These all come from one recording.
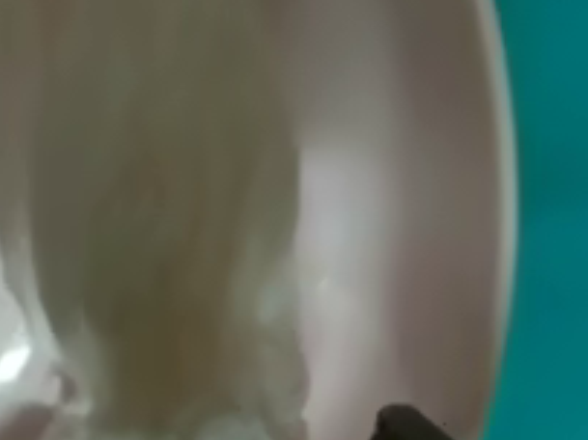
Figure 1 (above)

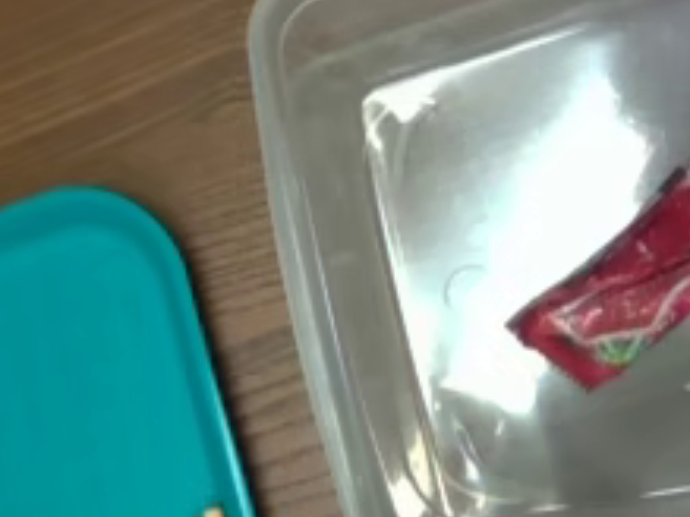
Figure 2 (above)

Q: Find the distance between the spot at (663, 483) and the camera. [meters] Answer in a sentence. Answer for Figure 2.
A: It's roughly 0.357 m from the lens.
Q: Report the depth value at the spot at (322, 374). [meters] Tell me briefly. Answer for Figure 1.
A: 0.119 m.
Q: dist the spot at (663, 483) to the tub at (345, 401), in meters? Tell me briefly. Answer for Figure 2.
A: Approximately 0.135 m.
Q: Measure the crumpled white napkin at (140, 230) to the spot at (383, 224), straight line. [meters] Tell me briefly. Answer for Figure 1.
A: Roughly 0.029 m.
